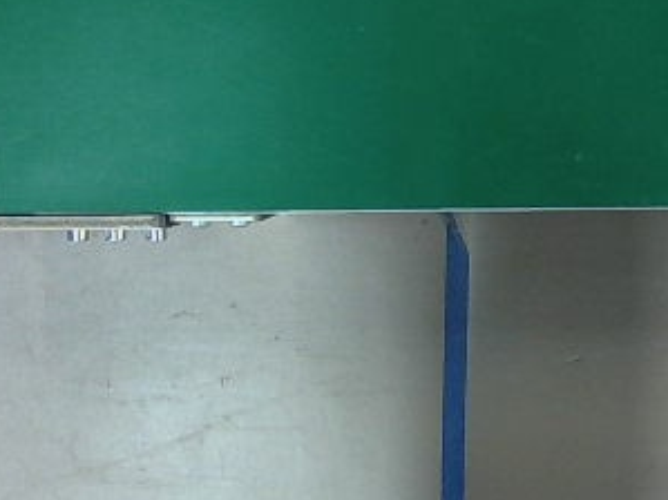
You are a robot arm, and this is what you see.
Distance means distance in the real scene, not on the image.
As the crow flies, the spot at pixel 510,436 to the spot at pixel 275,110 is 180 mm.
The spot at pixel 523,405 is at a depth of 448 mm.
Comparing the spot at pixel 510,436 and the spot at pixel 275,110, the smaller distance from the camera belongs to the spot at pixel 275,110.
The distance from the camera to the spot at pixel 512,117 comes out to 369 mm.
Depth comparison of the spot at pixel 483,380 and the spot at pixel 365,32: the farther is the spot at pixel 483,380.
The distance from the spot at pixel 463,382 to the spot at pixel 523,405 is 28 mm.
